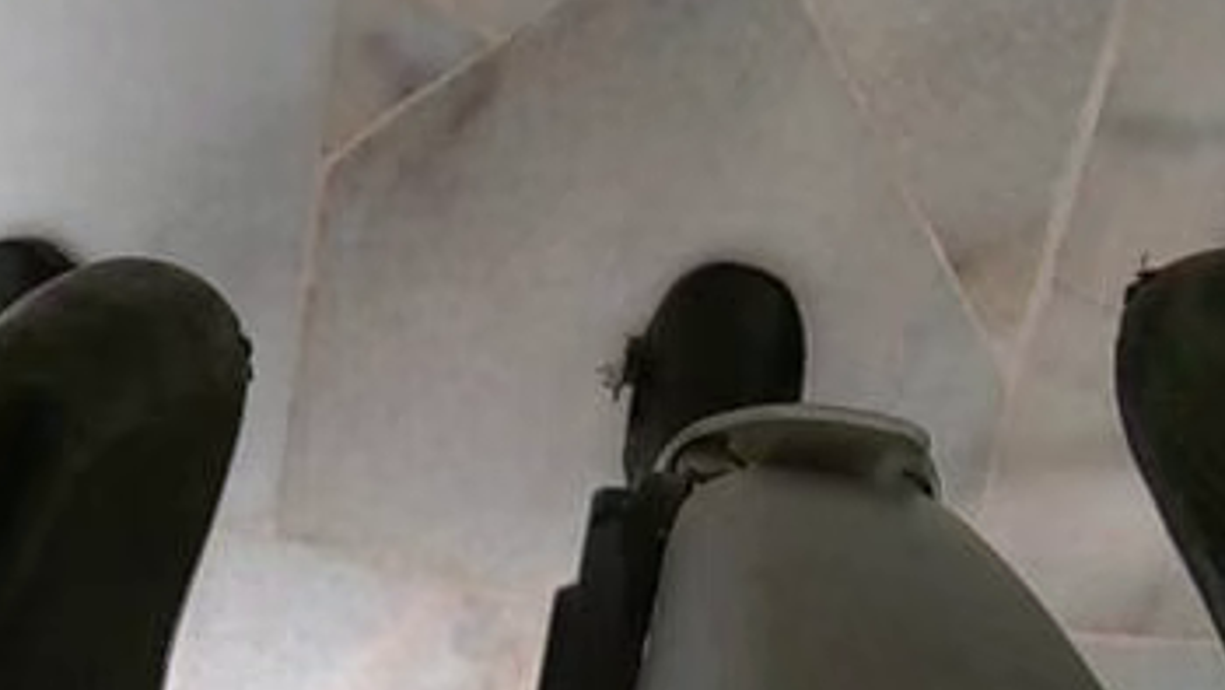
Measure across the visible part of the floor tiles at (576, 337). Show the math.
Actual size ≈ 29.7 cm
Endpoints: (282, 498), (890, 166)
Size in the image = √((890 - 282)² + (498 - 166)²) = 693 px
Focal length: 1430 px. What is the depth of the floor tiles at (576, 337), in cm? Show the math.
Depth = focal length · actual size / size in the image = 1430 · 29.7 / 693 = 61.3 cm
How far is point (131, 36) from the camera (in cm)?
59.5
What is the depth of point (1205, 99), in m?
0.58
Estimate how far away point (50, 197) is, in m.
0.61
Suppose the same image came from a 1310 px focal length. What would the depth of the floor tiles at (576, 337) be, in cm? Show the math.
Depth = focal length · actual size / size in the image = 1310 · 29.7 / 693 = 56.1 cm
